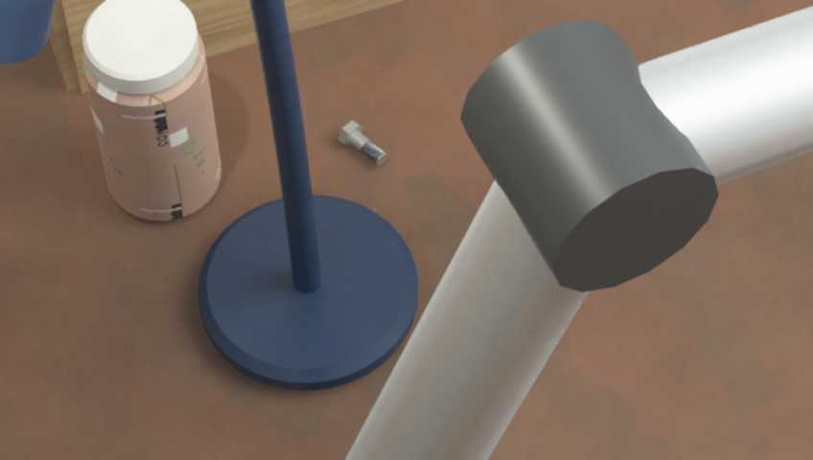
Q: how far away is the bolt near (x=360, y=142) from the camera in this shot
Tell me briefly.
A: The distance between the lens and the bolt near (x=360, y=142) is 1.33 metres.
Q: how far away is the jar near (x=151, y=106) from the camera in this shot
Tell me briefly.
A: The distance between the lens and the jar near (x=151, y=106) is 1.23 metres.
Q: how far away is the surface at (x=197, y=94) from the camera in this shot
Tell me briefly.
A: The distance between the lens and the surface at (x=197, y=94) is 1.24 metres.
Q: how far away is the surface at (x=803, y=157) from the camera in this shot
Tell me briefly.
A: The distance between the lens and the surface at (x=803, y=157) is 1.33 metres.
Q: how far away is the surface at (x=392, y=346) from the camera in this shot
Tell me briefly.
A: The distance between the lens and the surface at (x=392, y=346) is 1.26 metres.
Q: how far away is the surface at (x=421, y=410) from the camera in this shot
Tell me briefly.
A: The distance between the lens and the surface at (x=421, y=410) is 0.98 metres.
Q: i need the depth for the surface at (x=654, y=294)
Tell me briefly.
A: The distance from the camera to the surface at (x=654, y=294) is 1.29 metres.
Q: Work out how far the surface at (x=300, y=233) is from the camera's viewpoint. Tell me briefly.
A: Along the camera's viewing axis, the surface at (x=300, y=233) is 1.22 metres out.
